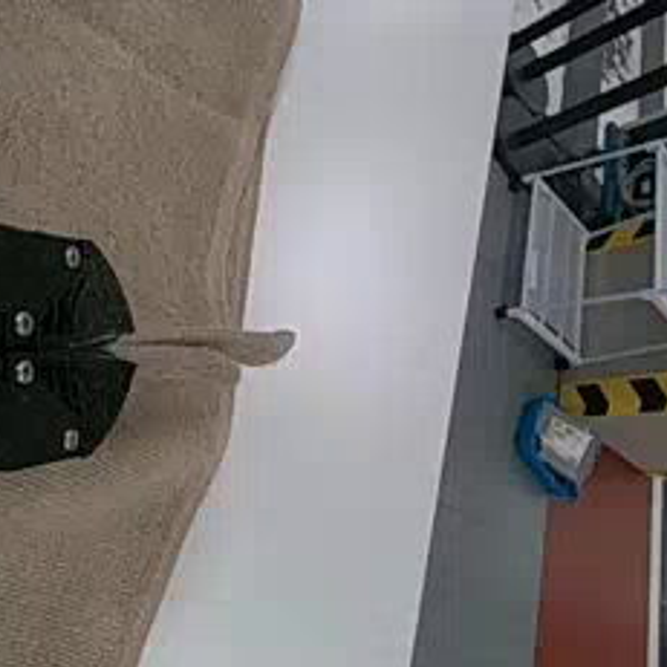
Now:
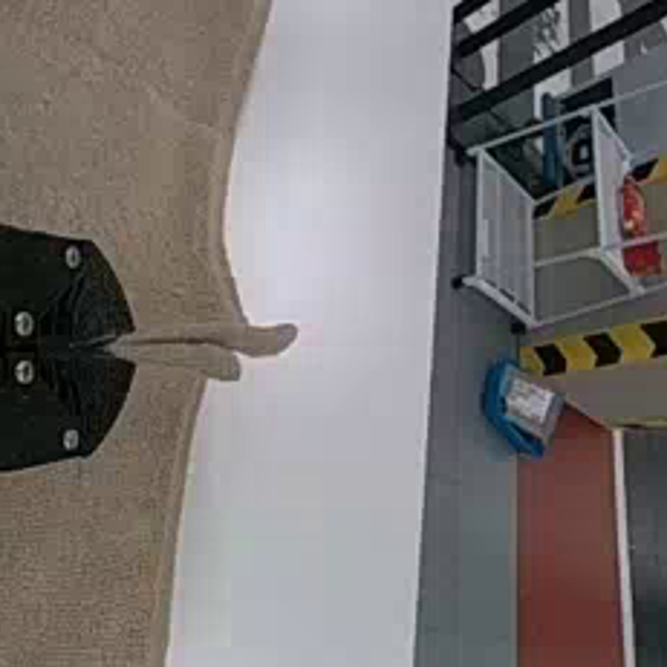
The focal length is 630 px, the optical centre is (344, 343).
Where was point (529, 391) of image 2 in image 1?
[567, 431]
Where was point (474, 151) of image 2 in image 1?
[530, 179]
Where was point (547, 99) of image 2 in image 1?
[611, 129]
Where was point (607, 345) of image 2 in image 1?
[654, 391]
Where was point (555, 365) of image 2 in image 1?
[597, 406]
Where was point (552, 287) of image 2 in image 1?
[600, 326]
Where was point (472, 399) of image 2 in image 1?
[504, 435]
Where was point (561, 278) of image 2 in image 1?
[610, 318]
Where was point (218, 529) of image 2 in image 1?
[177, 639]
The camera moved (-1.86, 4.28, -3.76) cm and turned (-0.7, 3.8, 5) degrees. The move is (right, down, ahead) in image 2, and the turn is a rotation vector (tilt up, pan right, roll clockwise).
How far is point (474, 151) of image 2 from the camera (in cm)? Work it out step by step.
Match in image 1: (530, 179)
Lens distortion: small
Corrected for the turn = (530, 179) rotated by (0.7, -3.8, -5) degrees = (471, 160)
Disparity in y = 160 - 151 = 9 px, too small to triangulate
Depth ≈ 223.6 cm
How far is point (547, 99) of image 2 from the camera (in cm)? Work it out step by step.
Match in image 1: (611, 129)
Lens distortion: small
Corrected for the turn = (611, 129) rotated by (0.7, -3.8, -5) degrees = (545, 105)
Disparity in y = 105 - 99 = 6 px, too small to triangulate
Depth ≈ 267.3 cm
